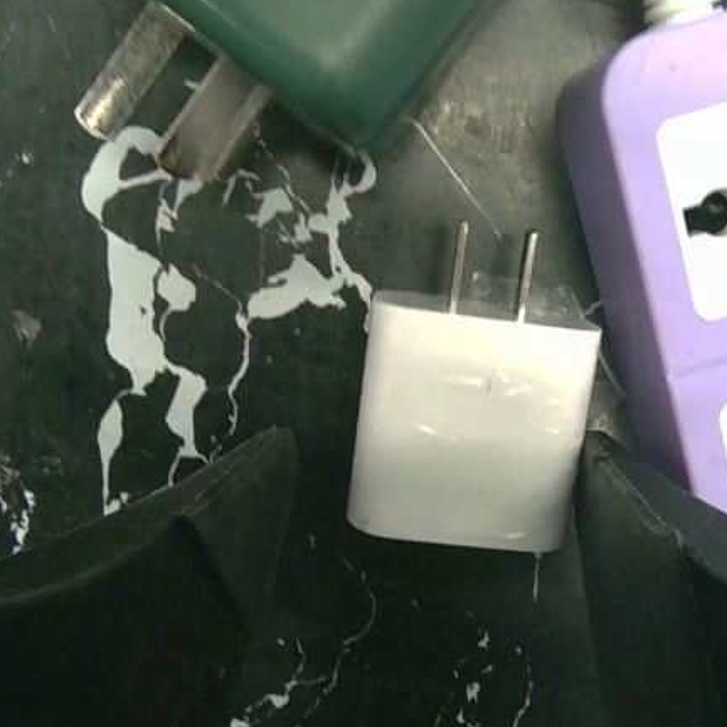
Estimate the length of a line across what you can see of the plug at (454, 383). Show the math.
Actual size ≈ 4.0 cm
Edge pixels: (363, 372), (588, 401)
Apparent size = sqrt((588 - 363)^2 + (401 - 372)^2) = 227 px
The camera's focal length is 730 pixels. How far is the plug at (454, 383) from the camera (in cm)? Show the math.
Distance = focal length * actual size / apparent size = 730 * 4.0 / 227 = 12.9 cm
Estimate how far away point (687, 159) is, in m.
0.12
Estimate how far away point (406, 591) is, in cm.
16.3
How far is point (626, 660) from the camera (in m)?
0.10
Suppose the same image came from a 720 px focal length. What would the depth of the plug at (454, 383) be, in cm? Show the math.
Distance = focal length * actual size / apparent size = 720 * 4.0 / 227 = 12.7 cm
